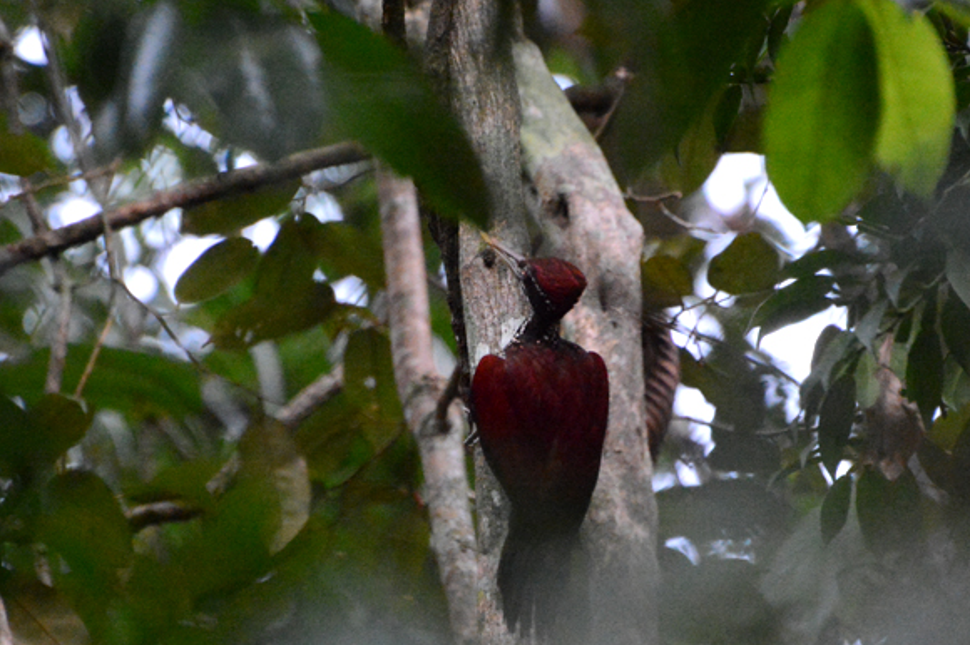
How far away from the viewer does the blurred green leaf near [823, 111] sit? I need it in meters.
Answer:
0.70m.
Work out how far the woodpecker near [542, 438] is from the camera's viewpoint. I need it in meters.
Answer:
1.29m.
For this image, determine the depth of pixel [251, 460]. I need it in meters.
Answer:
1.52m.
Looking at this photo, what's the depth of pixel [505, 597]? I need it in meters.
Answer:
1.25m.
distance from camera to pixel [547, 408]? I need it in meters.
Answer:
1.30m.
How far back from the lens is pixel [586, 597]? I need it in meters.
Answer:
1.34m.
